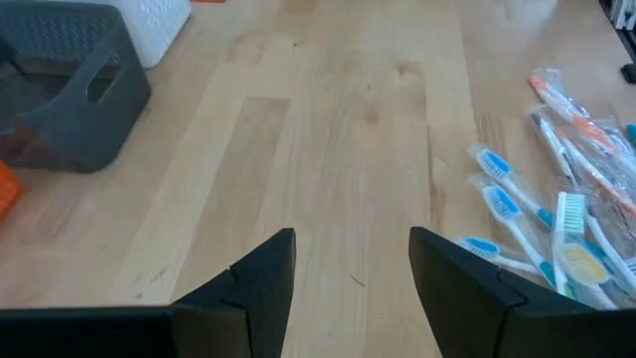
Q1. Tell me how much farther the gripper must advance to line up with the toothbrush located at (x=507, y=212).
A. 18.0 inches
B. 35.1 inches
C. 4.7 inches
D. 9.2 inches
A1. C. 4.7 inches

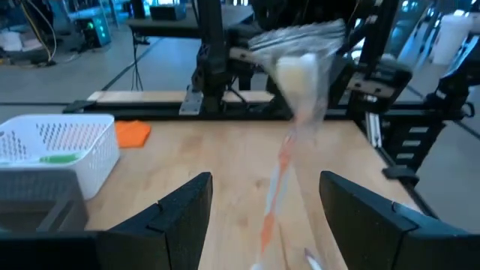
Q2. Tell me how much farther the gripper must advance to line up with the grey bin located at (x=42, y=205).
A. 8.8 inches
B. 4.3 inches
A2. A. 8.8 inches

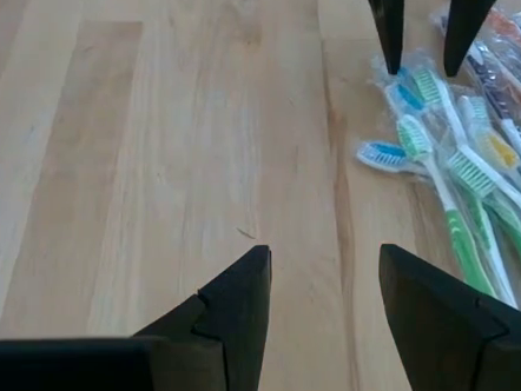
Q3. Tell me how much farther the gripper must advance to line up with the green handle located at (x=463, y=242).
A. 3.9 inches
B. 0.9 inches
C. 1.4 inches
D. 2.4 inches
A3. A. 3.9 inches

